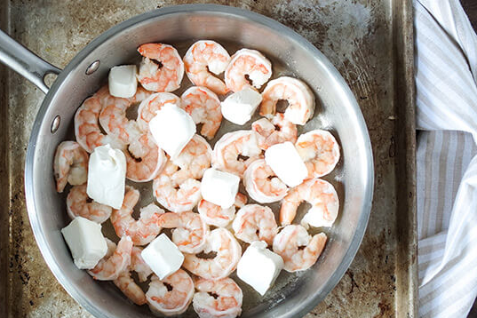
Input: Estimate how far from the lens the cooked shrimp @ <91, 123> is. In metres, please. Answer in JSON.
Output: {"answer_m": 0.651}
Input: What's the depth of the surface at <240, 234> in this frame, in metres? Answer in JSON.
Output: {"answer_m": 0.649}
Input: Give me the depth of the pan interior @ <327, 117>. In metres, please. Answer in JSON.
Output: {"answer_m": 0.663}
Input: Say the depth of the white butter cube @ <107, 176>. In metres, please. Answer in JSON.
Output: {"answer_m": 0.632}
